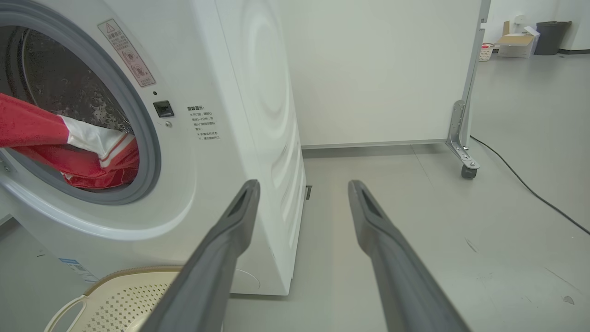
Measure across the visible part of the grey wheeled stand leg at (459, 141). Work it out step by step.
Physical span ≈ 25.3 cm
Edge pixels: (452, 110), (468, 178)
Span in the image = √((468 − 452)² + (178 − 110)²) = 70 px
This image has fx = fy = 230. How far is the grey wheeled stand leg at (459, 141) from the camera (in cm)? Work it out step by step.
Distance from the camera = focal length × physical span ÷ span in the image = 230 × 25.3 ÷ 70 = 83.1 cm
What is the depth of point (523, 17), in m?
2.151
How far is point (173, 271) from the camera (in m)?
0.464
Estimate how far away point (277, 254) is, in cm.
42.8
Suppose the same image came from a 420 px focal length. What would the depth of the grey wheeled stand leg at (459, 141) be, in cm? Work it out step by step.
Distance from the camera = focal length × physical span ÷ span in the image = 420 × 25.3 ÷ 70 = 151.8 cm
